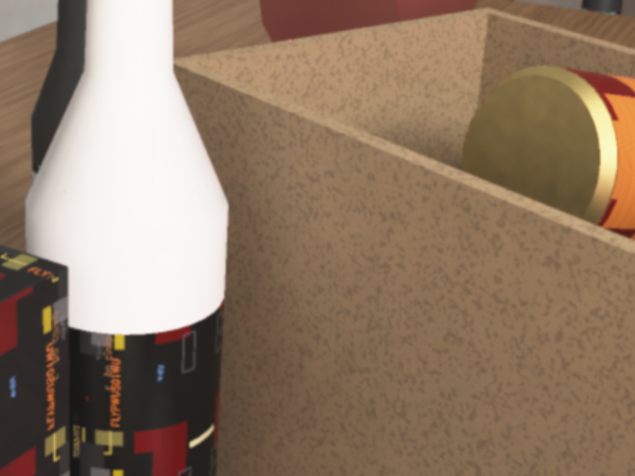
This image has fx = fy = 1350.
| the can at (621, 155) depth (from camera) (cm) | 49.8 |
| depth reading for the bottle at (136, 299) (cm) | 48.0 |
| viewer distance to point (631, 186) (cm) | 50.4 |
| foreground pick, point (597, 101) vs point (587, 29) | point (597, 101) |
